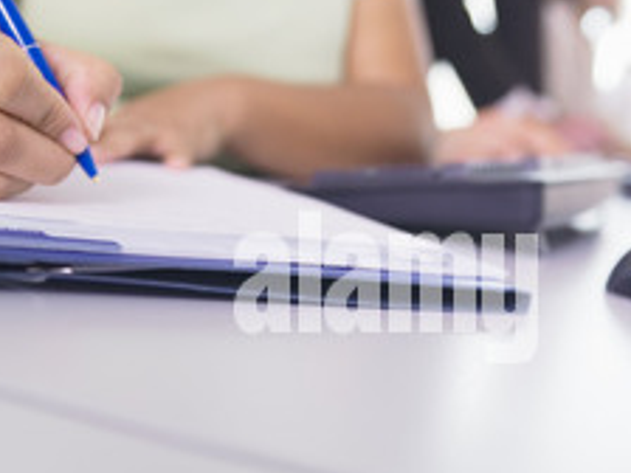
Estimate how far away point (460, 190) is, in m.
0.533
